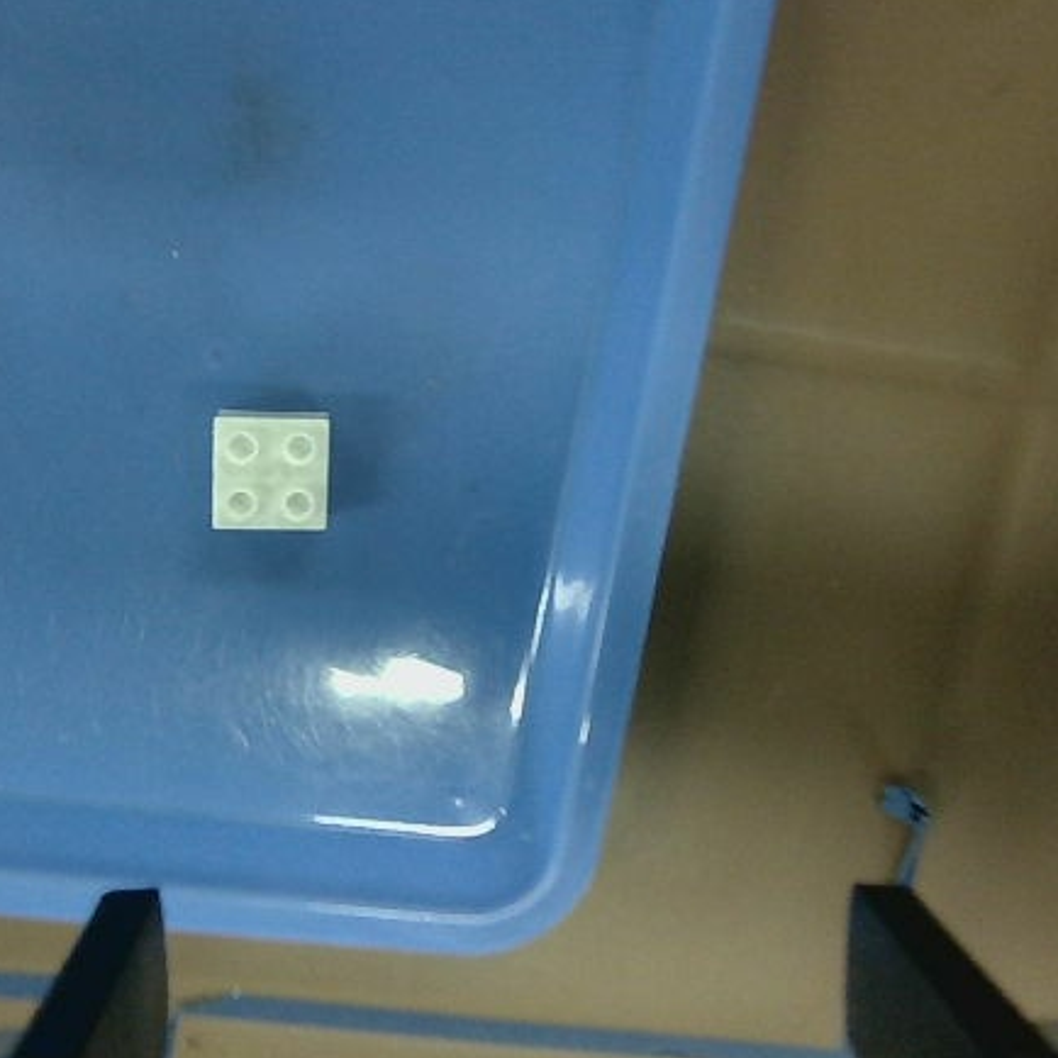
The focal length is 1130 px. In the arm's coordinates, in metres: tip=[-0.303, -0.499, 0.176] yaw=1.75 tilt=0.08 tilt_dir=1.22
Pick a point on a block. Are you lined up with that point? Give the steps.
Block: pixel (266, 454)
Spot straight below the gripper: (426, 589)
Gap right in the picture ≈ -0.046 m
Gap up in the picture ≈ 0.046 m
Picture right, in the arm's axes = (cos(yaw), sin(yaw)) = (cos(1.75), sin(1.75)) = (-0.178, 0.984)
Picture up, in the arm's axes = (-sin(yaw), cos(yaw)) = (-0.984, -0.178)
Move = gap right * picture right + gap up * picture up = -0.046 * (-0.178, 0.984) + 0.046 * (-0.984, -0.178) = (-0.037, -0.053) m
Target = tip + move = (-0.303, -0.499) + (-0.037, -0.053) = (-0.340, -0.552) m
Distance to move = sqrt((-0.037)^2 + (-0.053)^2) = 0.065 m
Lined up (within 0.02 m)? 0.065 >= 0.02, so no
